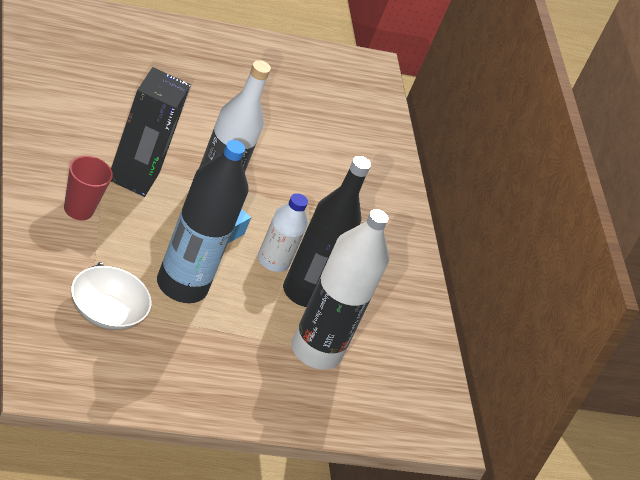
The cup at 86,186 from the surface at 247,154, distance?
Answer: 0.9 ft.
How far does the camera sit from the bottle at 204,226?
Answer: 10.2 ft.
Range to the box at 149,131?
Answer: 10.8 ft.
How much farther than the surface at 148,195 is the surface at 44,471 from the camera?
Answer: 1.7 ft.
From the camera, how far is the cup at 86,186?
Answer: 10.6 ft.
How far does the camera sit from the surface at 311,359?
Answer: 10.5 ft.
